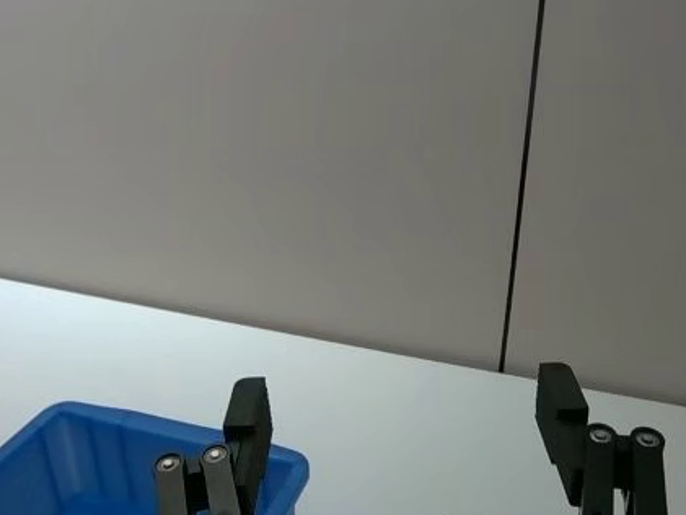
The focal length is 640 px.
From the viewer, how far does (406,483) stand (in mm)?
452

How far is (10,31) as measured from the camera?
59.8cm

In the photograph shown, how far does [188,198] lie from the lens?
0.612 meters

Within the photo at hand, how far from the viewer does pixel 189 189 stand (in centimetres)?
60.7

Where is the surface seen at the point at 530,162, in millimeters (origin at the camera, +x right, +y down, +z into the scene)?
(144, -74, 483)

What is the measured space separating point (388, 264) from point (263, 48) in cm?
21.1

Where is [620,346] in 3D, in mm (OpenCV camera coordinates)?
(228, 73, 518)

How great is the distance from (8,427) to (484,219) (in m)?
0.404

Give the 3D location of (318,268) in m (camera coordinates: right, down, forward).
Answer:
(-0.022, 0.009, 0.593)

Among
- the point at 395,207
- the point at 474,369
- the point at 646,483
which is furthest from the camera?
the point at 474,369

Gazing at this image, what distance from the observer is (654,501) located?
5.28 inches

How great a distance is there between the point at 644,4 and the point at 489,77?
4.55 inches

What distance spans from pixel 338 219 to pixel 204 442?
0.239 metres

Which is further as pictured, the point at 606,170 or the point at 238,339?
the point at 238,339

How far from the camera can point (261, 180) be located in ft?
1.888

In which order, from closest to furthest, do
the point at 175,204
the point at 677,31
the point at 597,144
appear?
1. the point at 677,31
2. the point at 597,144
3. the point at 175,204

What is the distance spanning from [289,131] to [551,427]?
426 millimetres

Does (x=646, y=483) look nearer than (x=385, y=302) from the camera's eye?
Yes

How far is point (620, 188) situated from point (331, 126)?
233 millimetres

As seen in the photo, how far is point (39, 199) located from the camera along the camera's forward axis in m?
0.672

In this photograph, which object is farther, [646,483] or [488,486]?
[488,486]

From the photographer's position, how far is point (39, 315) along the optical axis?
65.3cm

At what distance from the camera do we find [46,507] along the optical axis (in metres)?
0.417
